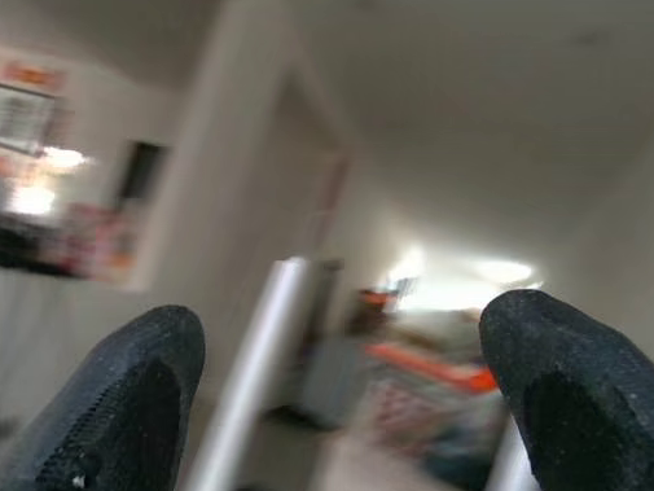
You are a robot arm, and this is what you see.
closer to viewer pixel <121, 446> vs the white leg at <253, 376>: pixel <121, 446>
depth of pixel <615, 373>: 6.9 cm
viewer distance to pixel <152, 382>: 7.2 cm
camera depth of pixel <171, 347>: 7.8 cm
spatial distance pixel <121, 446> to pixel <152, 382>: 1.0 cm
